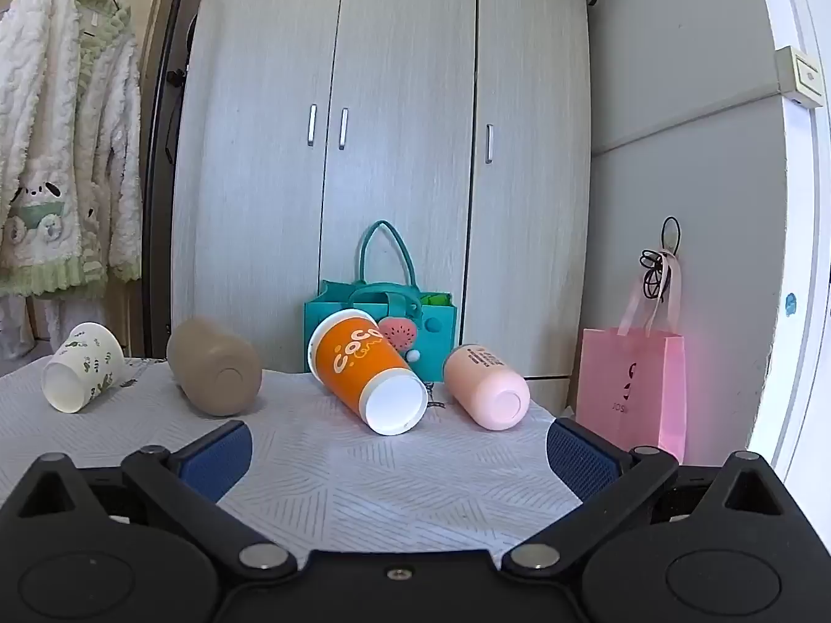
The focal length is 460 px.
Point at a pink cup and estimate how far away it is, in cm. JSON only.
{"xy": [488, 387], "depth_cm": 40.7}
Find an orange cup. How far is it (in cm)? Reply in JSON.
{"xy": [368, 371], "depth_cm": 39.7}
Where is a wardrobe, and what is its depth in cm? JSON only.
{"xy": [386, 106], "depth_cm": 101.3}
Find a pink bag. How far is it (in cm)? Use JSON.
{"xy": [633, 384], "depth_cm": 85.0}
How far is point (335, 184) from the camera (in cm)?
102.3
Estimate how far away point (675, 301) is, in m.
0.808
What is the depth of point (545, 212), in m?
1.139
